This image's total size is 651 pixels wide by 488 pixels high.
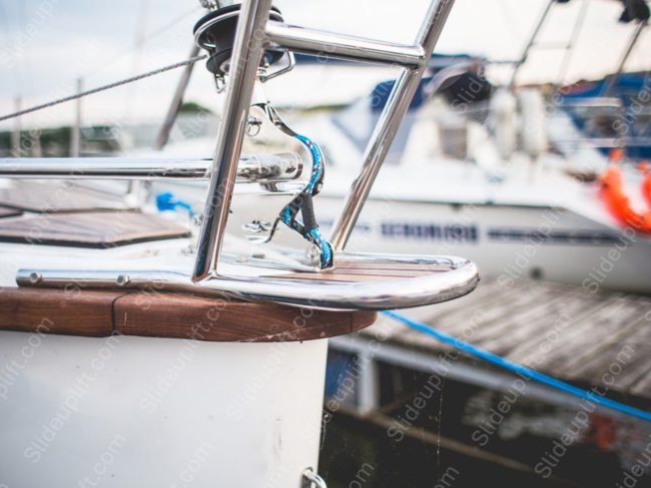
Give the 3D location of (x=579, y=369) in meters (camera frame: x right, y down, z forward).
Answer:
(1.56, 0.77, 2.93)

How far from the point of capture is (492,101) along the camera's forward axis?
15.8ft

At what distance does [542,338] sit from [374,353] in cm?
121

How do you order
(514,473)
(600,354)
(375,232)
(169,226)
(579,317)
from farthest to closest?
1. (375,232)
2. (579,317)
3. (600,354)
4. (514,473)
5. (169,226)

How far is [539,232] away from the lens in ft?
14.4

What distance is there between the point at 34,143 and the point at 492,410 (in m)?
4.05

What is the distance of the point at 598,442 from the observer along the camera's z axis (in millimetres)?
2981

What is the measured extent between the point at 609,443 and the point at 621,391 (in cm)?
49

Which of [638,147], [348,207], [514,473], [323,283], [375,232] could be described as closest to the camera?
[323,283]

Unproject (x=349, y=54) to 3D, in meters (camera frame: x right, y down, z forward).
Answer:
(0.04, -0.33, 0.82)

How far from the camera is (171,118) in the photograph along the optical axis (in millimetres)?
1923

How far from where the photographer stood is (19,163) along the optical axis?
1012 millimetres

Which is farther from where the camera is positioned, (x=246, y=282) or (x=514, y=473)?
(x=514, y=473)

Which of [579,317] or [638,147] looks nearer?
[579,317]

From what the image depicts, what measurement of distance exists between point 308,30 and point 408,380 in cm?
299

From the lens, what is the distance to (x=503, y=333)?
11.7 ft

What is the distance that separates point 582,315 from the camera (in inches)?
154

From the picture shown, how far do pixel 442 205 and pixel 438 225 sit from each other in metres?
0.20

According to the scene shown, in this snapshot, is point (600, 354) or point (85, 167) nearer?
point (85, 167)

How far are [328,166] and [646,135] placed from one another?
775 cm

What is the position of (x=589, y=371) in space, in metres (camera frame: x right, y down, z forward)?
(1.59, 0.77, 2.89)

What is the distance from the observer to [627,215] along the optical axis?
4113 mm

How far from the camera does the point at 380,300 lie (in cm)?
80
